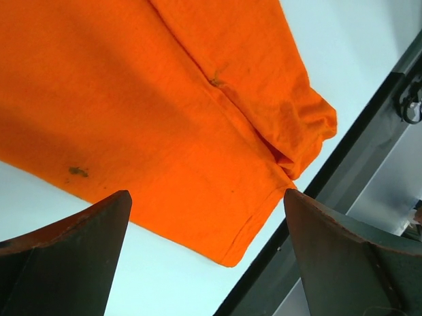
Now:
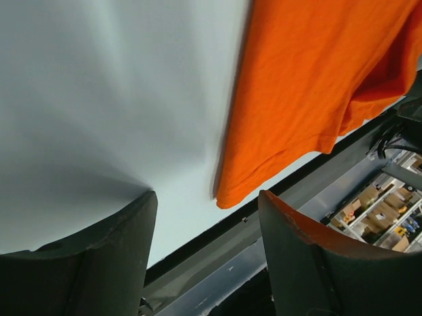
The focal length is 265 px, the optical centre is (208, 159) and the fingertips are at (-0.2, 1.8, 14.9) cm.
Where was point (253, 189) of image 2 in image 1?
[248, 244]
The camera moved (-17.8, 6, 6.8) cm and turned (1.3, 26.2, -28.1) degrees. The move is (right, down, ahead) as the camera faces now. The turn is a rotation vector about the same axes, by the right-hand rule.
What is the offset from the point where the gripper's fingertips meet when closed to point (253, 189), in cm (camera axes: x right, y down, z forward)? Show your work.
Match in image 1: (248, 244)
Lens distortion: small
Corrected for the turn = (248, 244) rotated by (-1.3, -26.2, 28.1) degrees = (77, 236)
Disparity in x = 77 − 253 = -176 px
Pixels from centre = 77 − 208 = -131 px
Depth = (focal length × move right − pixels from centre × move ahead) / disparity = (265 × (-17.8) − (-131) × 6.8) / (-176) = (-4717 − (-890.8)) / (-176) = -3826.2 / (-176) = 21.7 cm
Right of the camera = (x − centre x) × depth / focal length = (253 − 208) × 21.7 / 265 = 3.7 cm
Down from the camera = (y − centre y) × depth / focal length = (189 − 159) × 21.7 / 265 = 2.5 cm
From the fingertips = (right, down, depth) − fingertips = (3.7, 2.5, 21.7) − (-0.2, 1.8, 14.9) = (3.9, 0.7, 6.8) cm
Is that point where the fingertips would close? no
